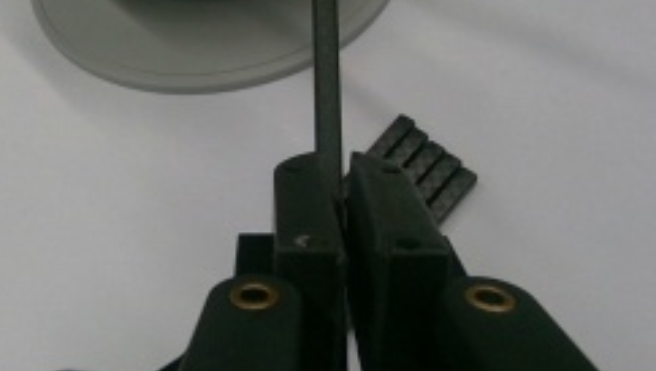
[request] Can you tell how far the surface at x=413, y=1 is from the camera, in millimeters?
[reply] 232 mm
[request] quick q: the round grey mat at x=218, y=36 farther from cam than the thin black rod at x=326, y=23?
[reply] yes
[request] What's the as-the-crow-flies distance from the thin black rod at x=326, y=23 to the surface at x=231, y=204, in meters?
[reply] 0.084 m
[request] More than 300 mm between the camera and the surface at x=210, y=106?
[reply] no
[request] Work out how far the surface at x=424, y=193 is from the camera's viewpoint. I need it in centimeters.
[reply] 18.3 cm
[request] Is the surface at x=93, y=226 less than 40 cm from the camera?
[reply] yes
